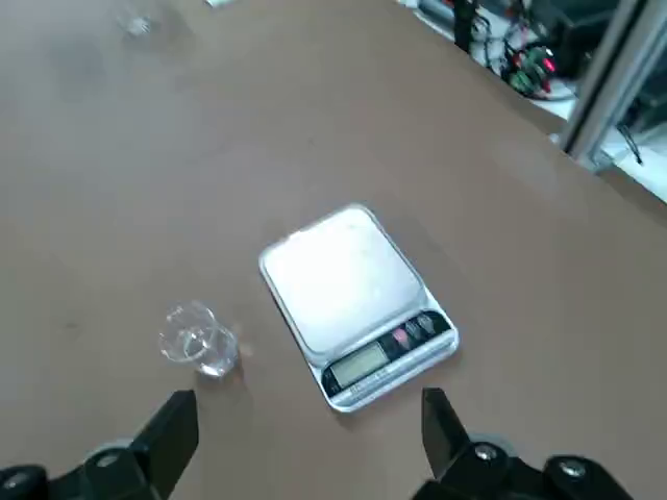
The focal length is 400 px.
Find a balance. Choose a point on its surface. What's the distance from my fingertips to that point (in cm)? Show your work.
Where the fingertips would meet: at (312, 393), depth ≈ 15.6 cm
Balance: at (369, 327), depth ≈ 40.6 cm
Ahead = object depth - fingertip depth = 40.6 - 15.6 = 25.0 cm
Right of the fingertips ≈ 4.3 cm
Down from the fingertips ≈ 2.2 cm
Distance = √(ahead² + right² + down²) = √(25.0² + 4.3² + 2.2²) = 25.5 cm
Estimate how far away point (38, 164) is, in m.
0.66
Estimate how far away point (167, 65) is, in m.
0.75
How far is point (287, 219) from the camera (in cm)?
52.9
